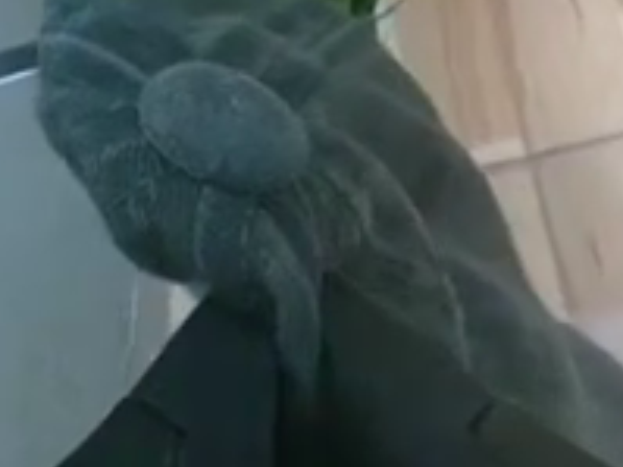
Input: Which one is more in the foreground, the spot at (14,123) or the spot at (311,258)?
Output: The spot at (311,258).
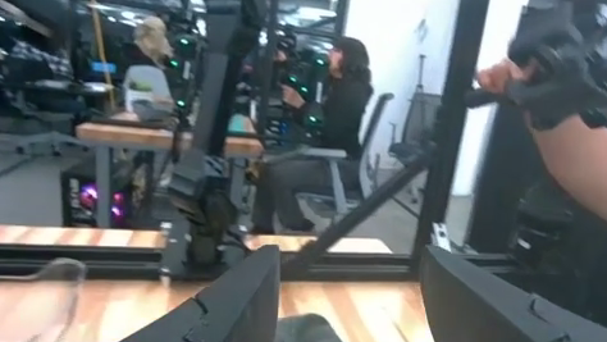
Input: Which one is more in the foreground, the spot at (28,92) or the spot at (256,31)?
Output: The spot at (256,31).
